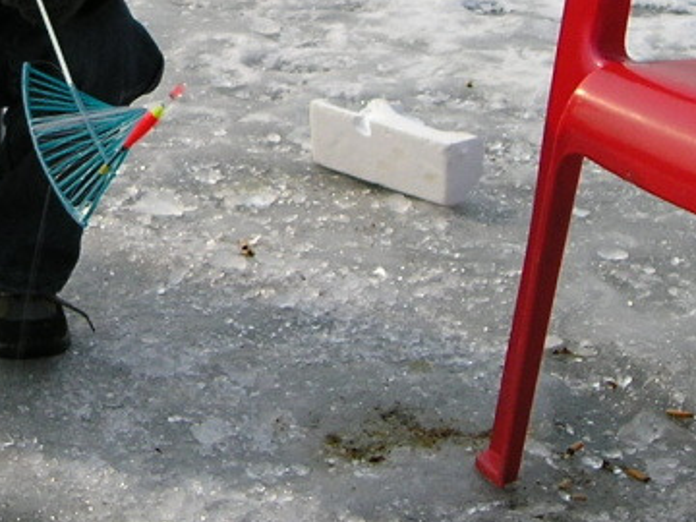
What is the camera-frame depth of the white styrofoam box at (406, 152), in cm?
300.4
